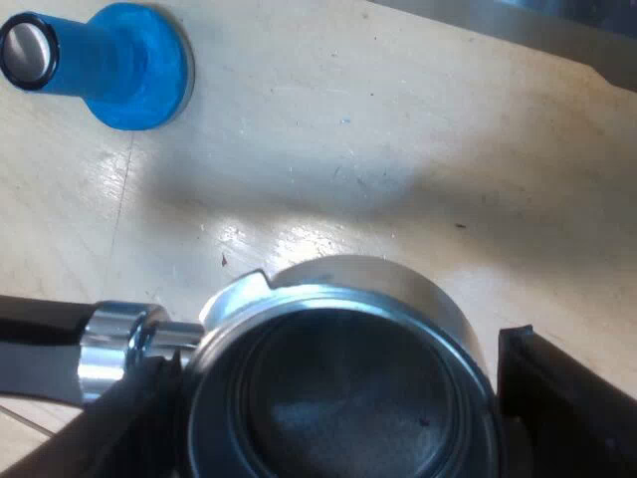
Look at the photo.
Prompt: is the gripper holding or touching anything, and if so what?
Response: its black fingers are on either side of the round metal portafilter, and it looks like it's gripping it.

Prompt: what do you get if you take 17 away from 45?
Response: 28

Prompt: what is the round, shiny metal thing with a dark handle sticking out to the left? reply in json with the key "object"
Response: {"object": "portafilter"}

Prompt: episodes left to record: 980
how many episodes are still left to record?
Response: 980 episodes

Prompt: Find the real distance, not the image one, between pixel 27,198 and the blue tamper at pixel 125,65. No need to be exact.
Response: 10 cm

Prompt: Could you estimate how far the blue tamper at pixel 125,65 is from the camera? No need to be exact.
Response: 23 cm

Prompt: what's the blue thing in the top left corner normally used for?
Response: it's used for pressing down ground coffee before brewing espresso.

